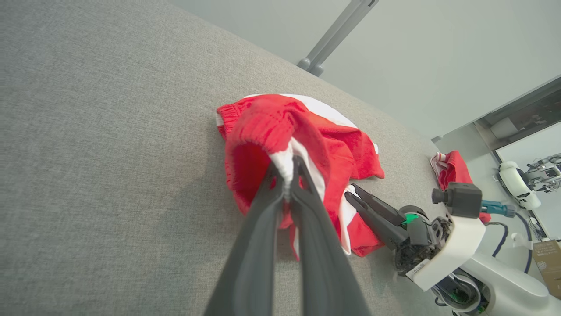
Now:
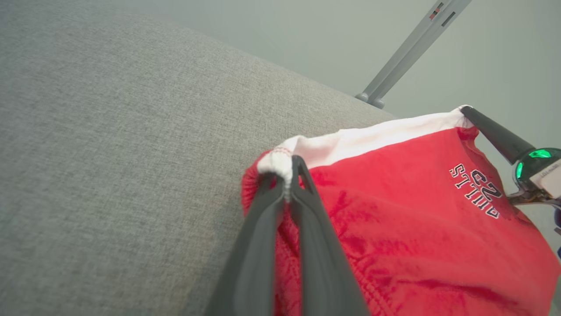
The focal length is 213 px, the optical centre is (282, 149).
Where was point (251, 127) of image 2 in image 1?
[216, 81]
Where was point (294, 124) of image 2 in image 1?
[243, 80]
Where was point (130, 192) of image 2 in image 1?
[155, 112]
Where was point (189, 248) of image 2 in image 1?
[190, 139]
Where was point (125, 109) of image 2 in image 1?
[138, 65]
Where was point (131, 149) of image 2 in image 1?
[148, 90]
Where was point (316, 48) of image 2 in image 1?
[266, 14]
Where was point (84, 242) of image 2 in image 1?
[139, 133]
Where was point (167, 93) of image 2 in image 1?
[160, 56]
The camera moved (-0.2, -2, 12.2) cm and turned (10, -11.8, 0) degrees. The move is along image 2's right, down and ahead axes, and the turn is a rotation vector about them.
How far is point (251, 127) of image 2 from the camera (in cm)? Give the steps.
Same point in image 1: (216, 81)
Lens distortion: small
Corrected for the turn = (216, 81) rotated by (-10, 11.8, 0) degrees = (263, 122)
Parallax in x = 263 - 251 = 12 px
Pixels from centre = 263 - 282 = -19 px
Depth = (focal length · move right - pixels from centre · move ahead) / parallax = (213 · (-0.2) - (-19) · 12.2) / 12 = (-42.6 - (-231.8)) / 12 = 189.2 / 12 = 15.8 cm
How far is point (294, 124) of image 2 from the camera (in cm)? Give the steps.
Same point in image 1: (243, 80)
Lens distortion: small
Corrected for the turn = (243, 80) rotated by (-10, 11.8, 0) degrees = (288, 120)
Parallax in x = 288 - 294 = -6 px, too small to triangulate
Depth ≈ 18.9 cm
